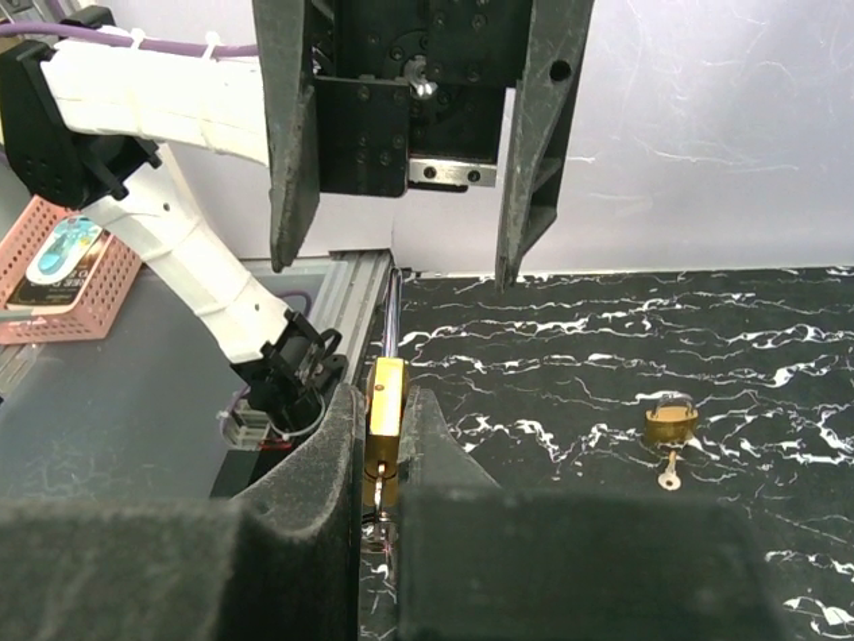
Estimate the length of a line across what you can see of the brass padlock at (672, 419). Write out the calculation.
Physical span ≈ 4.7 cm
Endpoints: (645, 419), (696, 419)
Apparent span = 696 − 645 = 51 px
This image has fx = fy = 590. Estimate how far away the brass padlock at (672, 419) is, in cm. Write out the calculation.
Distance from the camera = focal length × physical span / apparent span = 590 × 4.7 / 51 = 54.4 cm
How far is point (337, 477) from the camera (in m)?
0.09
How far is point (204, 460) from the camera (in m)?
0.67
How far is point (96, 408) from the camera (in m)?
0.76
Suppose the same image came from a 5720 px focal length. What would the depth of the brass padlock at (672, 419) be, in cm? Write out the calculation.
Distance from the camera = focal length × physical span / apparent span = 5720 × 4.7 / 51 = 527.1 cm
